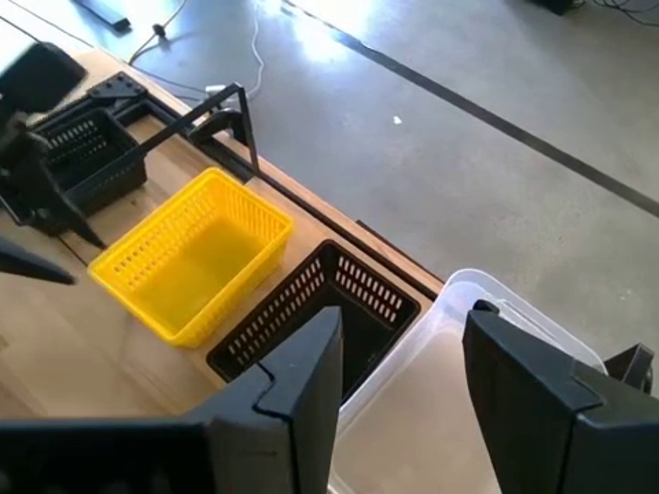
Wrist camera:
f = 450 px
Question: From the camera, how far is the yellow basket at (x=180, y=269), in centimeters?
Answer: 49.3 cm.

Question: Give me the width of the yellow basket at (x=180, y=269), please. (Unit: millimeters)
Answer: 176 mm.

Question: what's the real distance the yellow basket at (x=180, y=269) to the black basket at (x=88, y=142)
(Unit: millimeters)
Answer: 256 mm.

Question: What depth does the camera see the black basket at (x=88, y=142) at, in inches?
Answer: 23.4 in.

